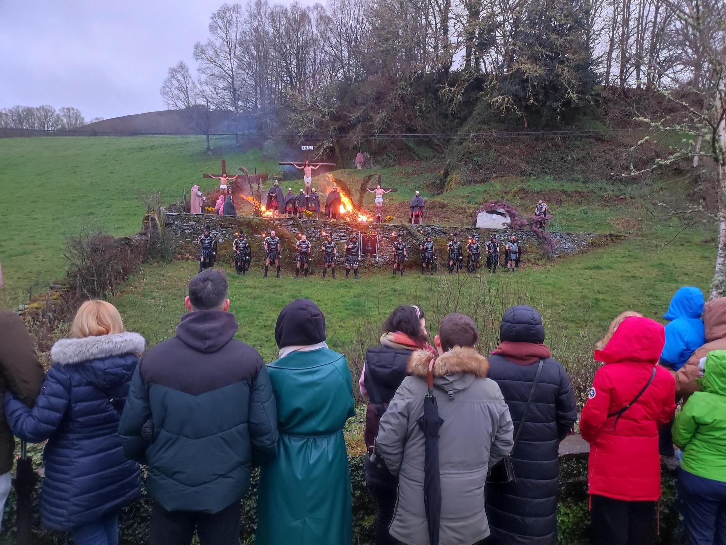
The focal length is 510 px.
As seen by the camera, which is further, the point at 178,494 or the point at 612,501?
the point at 612,501

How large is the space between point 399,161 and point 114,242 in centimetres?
2213

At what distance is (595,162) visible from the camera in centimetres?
2696

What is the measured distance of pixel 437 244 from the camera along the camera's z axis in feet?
59.5

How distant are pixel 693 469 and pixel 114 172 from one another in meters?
40.1

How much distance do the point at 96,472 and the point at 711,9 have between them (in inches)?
418

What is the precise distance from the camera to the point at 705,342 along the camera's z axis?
332 cm

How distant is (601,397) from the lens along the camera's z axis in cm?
260

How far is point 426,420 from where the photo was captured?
2250 mm

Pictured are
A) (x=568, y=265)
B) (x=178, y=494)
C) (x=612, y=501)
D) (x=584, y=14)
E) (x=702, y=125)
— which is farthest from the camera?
(x=584, y=14)

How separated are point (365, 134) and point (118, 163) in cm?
2038

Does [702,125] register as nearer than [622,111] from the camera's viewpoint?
Yes

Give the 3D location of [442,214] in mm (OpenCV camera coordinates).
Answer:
(3628, -2637, 23216)

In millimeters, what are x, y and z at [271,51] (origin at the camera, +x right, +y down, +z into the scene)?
(-8306, -20138, 46192)

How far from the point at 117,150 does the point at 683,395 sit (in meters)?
49.1

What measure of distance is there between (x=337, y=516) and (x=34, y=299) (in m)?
13.5

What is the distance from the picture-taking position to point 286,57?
45441 millimetres

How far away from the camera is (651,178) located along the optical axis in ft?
80.9

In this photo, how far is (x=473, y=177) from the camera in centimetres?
2778

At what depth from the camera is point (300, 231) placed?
1769 cm

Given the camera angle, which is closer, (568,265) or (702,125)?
(702,125)

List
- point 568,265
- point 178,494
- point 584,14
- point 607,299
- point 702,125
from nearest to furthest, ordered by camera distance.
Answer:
1. point 178,494
2. point 702,125
3. point 607,299
4. point 568,265
5. point 584,14

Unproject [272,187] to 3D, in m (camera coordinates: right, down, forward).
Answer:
(-3.76, -3.54, 21.07)
